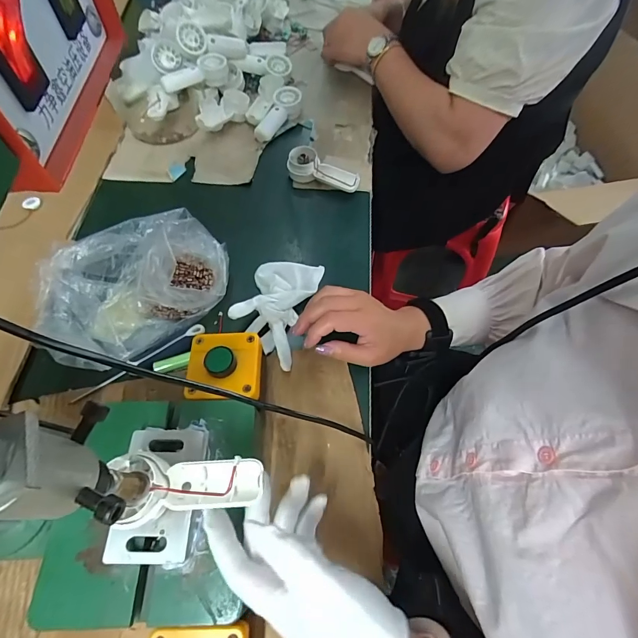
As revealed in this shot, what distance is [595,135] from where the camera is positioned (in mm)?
1276

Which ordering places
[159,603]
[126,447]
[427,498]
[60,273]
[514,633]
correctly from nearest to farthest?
[514,633] < [159,603] < [126,447] < [427,498] < [60,273]

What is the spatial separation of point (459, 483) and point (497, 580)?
3.36 inches

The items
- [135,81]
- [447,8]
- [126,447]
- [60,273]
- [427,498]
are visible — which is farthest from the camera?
[135,81]

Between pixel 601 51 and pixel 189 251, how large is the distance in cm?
64.0

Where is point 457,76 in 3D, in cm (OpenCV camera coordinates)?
(18.8, -32.9, 49.9)

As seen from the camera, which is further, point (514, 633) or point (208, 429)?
point (208, 429)

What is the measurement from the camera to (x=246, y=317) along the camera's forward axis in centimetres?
41.4

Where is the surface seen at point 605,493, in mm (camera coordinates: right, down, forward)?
(165, 101, 212)

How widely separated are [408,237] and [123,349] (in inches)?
26.51

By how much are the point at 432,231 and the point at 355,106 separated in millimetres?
342

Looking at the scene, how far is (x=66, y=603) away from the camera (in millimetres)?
264

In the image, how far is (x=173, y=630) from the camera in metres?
0.262

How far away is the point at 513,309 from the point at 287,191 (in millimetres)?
342

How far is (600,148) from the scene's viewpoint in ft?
4.227

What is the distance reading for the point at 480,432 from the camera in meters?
0.307

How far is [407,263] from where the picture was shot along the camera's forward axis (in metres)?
1.411

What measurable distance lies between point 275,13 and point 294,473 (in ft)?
2.781

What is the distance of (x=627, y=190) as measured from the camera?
1091 millimetres

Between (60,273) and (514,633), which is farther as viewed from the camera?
(60,273)

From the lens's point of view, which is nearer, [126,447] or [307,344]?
[126,447]

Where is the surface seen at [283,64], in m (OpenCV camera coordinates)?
(-0.062, -0.445, 0.641)

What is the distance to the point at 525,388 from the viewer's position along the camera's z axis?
10.92 inches
